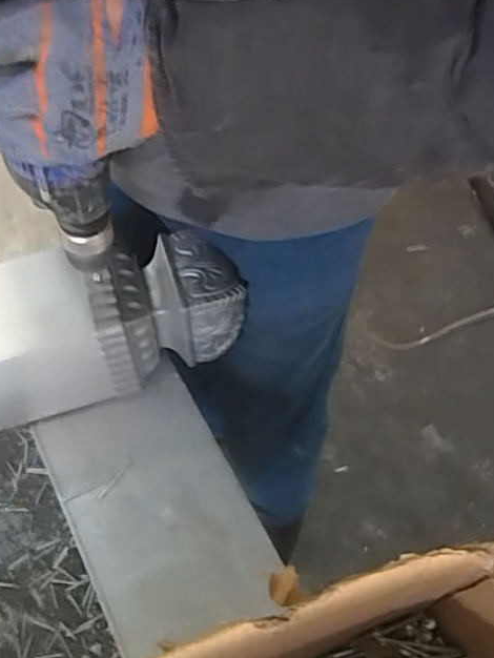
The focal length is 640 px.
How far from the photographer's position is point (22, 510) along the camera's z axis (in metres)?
1.17

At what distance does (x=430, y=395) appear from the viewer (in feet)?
4.35

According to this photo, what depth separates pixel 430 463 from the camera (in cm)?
120.7

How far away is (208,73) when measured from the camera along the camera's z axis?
367mm

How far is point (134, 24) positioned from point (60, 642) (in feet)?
3.30

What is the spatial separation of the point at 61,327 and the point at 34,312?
29mm

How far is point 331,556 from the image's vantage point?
1.11 m

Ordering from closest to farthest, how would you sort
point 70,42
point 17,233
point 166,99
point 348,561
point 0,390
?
point 70,42
point 166,99
point 0,390
point 17,233
point 348,561

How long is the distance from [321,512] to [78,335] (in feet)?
2.33

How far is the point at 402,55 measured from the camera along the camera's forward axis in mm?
329

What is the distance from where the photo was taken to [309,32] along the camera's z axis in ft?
1.13

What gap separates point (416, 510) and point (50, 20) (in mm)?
1095

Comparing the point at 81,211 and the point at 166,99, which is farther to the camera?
the point at 81,211

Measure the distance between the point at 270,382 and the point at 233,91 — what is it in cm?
33.3

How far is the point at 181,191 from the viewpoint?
494 mm

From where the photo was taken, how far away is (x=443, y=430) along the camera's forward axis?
4.131 feet

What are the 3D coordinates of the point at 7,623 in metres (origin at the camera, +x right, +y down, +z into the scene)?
(-0.428, 0.529, 1.042)

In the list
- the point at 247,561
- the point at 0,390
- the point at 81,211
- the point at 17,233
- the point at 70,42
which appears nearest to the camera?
the point at 70,42

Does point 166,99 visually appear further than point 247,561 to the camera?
No

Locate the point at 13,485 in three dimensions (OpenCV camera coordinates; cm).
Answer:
(-46.0, 31.1, 119.4)

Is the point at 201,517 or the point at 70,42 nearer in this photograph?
the point at 70,42

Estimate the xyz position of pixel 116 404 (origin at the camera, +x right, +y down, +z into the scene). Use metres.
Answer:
(-0.123, 0.074, 0.589)

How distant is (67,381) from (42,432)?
0.06 metres
